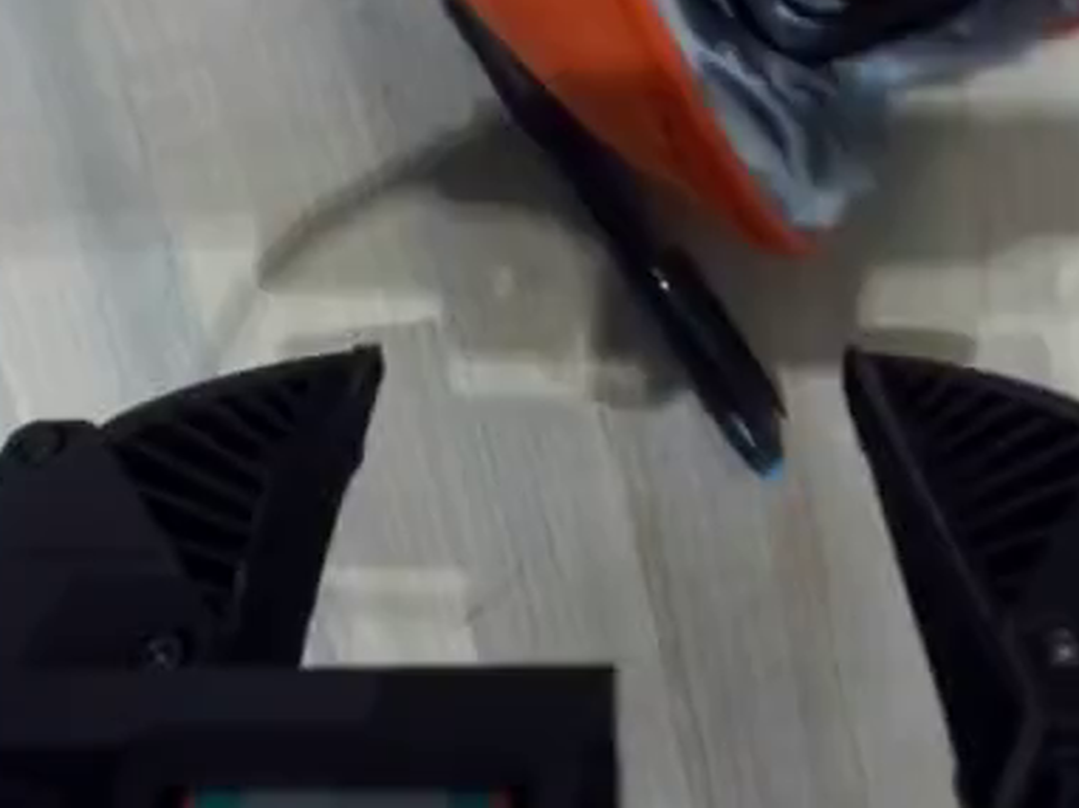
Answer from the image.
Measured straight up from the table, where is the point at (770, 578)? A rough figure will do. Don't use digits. zero millimetres
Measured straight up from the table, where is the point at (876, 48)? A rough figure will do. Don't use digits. twenty-four millimetres
